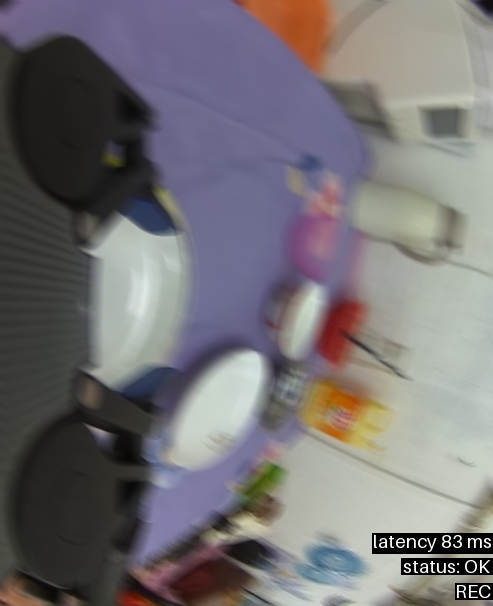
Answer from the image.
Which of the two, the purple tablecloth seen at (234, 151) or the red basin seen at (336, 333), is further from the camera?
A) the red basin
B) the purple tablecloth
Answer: A
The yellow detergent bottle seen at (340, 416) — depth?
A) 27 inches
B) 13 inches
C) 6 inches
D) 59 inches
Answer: A
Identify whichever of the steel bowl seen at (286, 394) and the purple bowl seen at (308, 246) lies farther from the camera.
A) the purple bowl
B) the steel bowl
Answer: B
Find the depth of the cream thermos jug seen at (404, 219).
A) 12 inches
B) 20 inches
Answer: B
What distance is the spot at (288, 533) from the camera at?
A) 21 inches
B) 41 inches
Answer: B
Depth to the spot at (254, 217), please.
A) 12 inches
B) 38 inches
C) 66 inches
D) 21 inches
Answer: A
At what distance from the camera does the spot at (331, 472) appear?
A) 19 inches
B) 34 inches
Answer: B
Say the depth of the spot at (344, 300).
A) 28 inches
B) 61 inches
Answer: A
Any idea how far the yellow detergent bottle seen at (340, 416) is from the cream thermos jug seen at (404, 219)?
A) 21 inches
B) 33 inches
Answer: A
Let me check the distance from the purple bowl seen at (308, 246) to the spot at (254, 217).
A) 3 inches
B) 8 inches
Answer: A
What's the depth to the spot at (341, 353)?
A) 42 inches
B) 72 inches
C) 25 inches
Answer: C
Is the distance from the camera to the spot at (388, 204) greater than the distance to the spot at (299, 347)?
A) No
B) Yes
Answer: B
